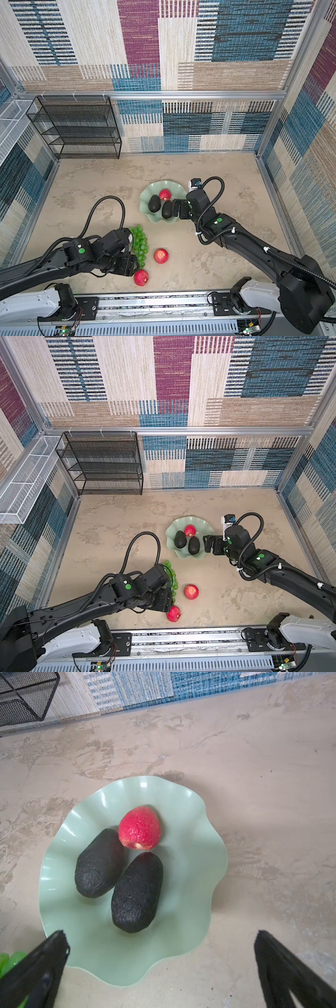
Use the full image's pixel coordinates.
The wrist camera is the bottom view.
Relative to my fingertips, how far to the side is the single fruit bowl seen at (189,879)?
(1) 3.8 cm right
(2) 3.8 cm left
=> (1) 3.8 cm right
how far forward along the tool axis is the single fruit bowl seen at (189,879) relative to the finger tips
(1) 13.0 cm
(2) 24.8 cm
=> (1) 13.0 cm
